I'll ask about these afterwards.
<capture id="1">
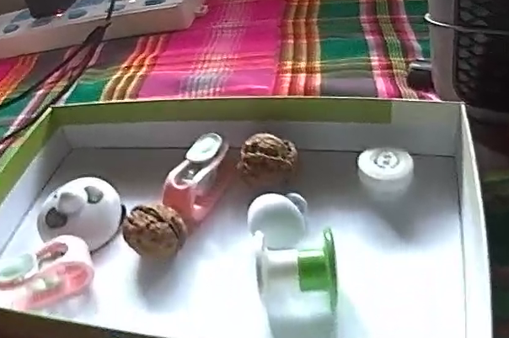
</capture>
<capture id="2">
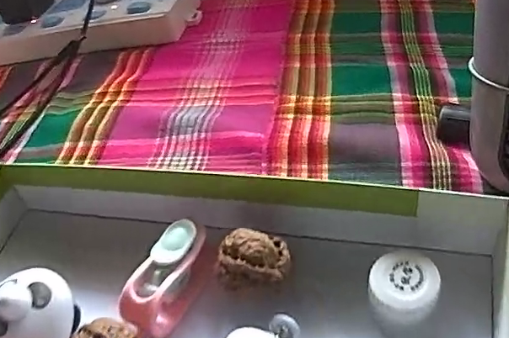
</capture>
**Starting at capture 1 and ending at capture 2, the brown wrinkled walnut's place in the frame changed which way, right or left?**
right

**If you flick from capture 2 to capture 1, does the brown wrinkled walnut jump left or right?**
left

